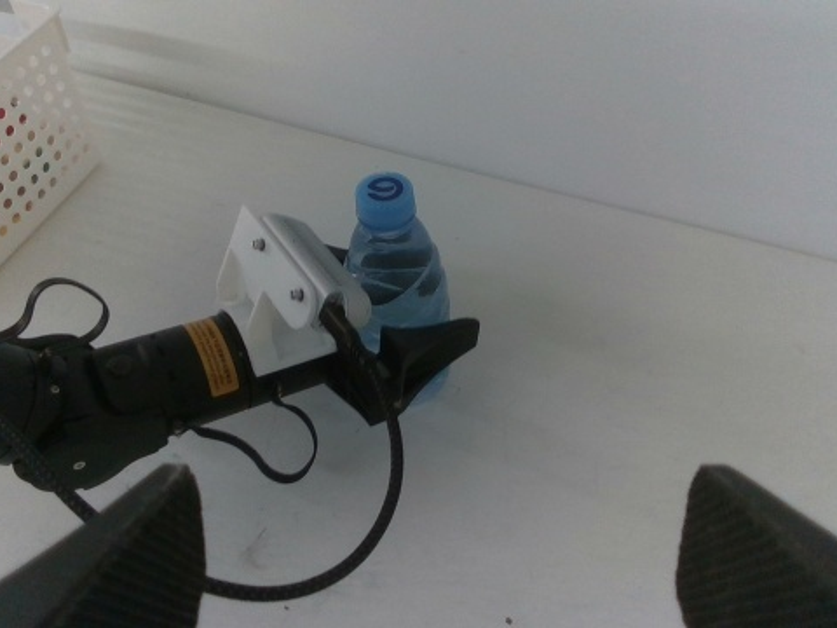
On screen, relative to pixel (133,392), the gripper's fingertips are lower.
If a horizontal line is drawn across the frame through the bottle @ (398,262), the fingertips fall below it.
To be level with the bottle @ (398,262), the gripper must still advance 0.310 m.
